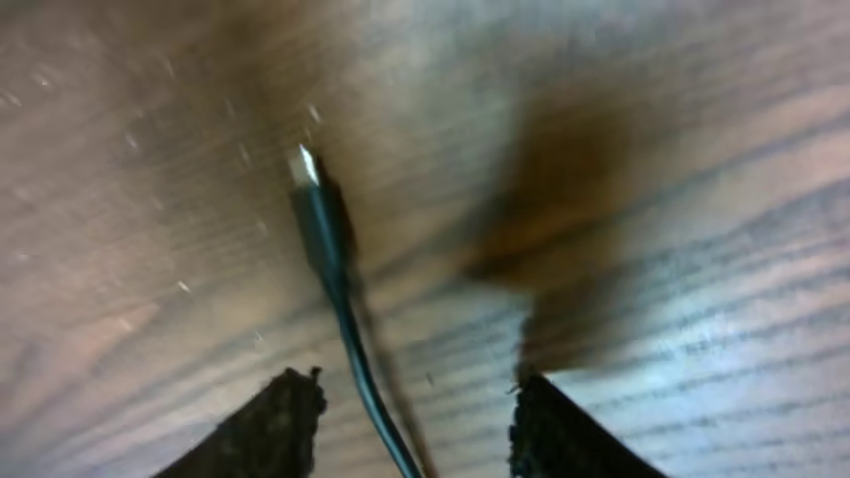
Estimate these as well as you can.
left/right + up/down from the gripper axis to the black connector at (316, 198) Left 2.4 centimeters, up 3.8 centimeters
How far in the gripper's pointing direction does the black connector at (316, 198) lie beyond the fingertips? ~2.1 centimeters
